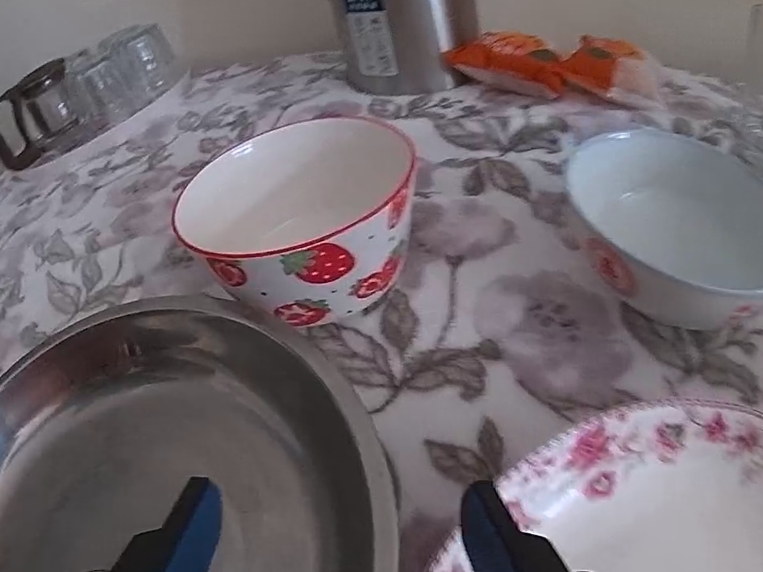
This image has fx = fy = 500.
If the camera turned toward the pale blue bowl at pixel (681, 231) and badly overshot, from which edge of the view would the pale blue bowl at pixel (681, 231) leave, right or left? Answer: Left
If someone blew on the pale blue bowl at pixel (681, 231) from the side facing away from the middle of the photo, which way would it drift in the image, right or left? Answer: Left
